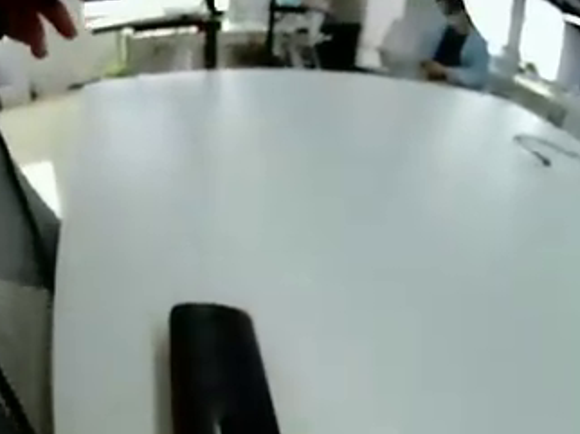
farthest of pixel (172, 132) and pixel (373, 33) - pixel (373, 33)
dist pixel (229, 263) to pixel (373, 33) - 142 in
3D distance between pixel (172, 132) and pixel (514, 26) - 192 in
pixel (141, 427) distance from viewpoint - 5 in
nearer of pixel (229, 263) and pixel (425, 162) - pixel (229, 263)
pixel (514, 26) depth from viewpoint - 142 in
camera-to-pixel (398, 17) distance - 118 in
